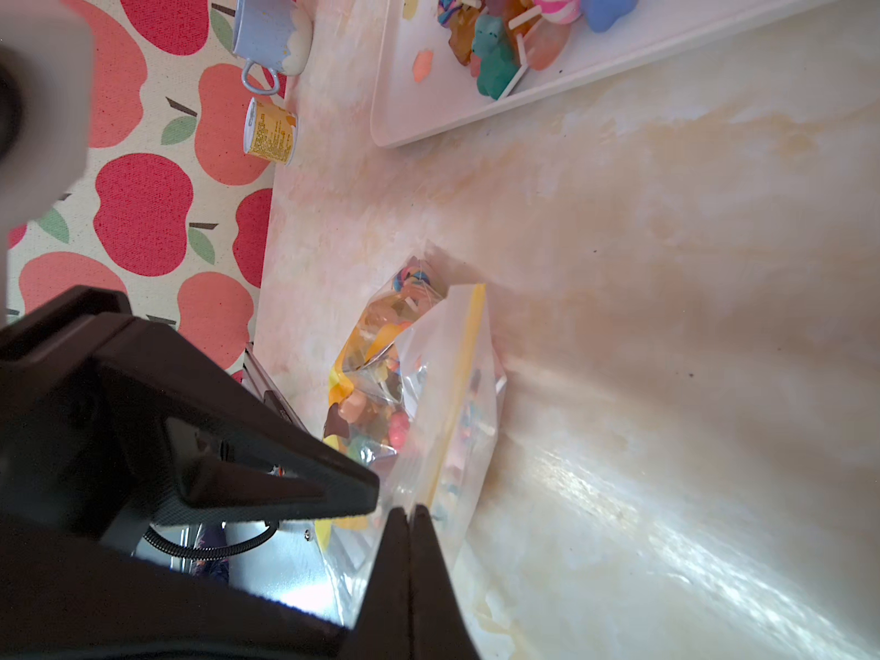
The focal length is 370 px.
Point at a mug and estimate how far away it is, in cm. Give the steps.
Pixel: (275, 26)
Edges: (234, 47), (309, 47)
Apparent size = 309 - 234 = 75 px
True size ≈ 10.2 cm
Depth = focal length × true size / apparent size = 370 × 10.2 / 75 = 50.3 cm
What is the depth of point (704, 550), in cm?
12.0
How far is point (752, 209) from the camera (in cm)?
11.8
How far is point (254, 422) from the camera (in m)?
0.098
